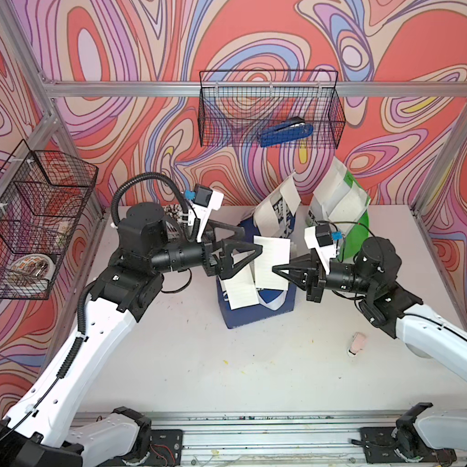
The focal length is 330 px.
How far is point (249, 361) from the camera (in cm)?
87.7
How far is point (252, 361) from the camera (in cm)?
87.7
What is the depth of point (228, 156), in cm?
111.1
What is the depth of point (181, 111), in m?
0.988
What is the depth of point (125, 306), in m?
0.473
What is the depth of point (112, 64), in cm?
87.8
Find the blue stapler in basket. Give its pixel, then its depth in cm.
(295, 127), 90.2 cm
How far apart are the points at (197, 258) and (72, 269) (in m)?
0.711
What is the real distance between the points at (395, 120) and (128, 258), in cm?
89.7
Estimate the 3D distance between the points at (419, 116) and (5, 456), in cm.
119.1
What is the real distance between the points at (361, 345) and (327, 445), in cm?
25.5
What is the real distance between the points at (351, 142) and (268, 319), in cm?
60.5
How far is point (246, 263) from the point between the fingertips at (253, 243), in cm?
6.3
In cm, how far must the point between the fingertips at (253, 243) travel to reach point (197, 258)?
11.0
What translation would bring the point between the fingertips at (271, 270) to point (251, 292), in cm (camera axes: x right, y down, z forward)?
-3.8, 6.2, 12.2
